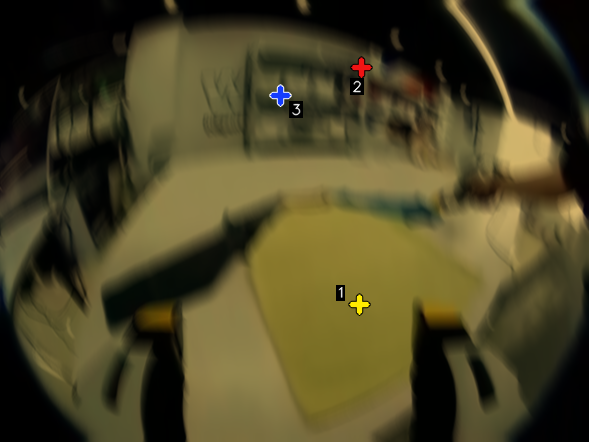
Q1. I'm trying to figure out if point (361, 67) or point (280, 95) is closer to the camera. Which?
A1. point (280, 95)

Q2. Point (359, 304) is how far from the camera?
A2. roughly 0.7 ft

